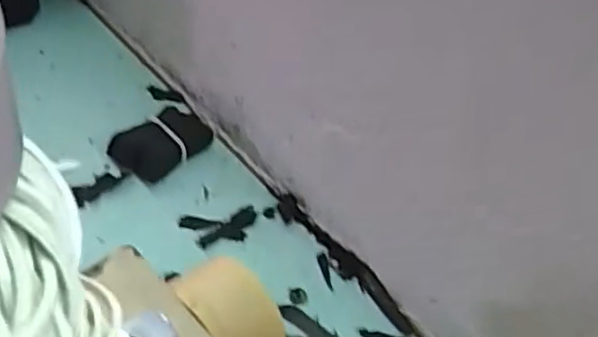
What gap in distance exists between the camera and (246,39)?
47.8 cm

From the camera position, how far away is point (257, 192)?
1.754ft

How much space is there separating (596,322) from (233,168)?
301mm

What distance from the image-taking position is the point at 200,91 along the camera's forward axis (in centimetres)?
55.8

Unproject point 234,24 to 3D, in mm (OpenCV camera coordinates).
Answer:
(-47, -105, 467)

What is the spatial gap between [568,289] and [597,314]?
20mm

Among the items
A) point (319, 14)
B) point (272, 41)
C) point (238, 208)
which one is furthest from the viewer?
point (238, 208)

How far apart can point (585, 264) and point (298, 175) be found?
0.753 feet

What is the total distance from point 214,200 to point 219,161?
39mm

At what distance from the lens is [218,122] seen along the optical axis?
1.824 feet

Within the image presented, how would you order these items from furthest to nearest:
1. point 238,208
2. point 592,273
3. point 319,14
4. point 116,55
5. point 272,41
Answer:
point 116,55 → point 238,208 → point 272,41 → point 319,14 → point 592,273

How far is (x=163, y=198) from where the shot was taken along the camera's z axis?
0.506m

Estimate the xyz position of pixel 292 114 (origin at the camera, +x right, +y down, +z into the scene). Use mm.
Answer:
(-5, -41, 487)

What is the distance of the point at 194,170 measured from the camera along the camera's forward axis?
1.738 feet

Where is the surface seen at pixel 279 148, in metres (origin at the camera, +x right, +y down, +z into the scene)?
(-0.015, -0.016, 0.514)

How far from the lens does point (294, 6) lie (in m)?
0.421

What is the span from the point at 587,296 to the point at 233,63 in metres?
0.306

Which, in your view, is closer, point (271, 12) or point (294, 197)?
point (271, 12)

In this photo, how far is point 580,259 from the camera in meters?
0.360

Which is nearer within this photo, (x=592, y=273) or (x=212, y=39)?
(x=592, y=273)

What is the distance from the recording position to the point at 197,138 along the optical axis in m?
0.535

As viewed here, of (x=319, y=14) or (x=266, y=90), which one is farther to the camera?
(x=266, y=90)

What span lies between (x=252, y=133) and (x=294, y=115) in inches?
2.22
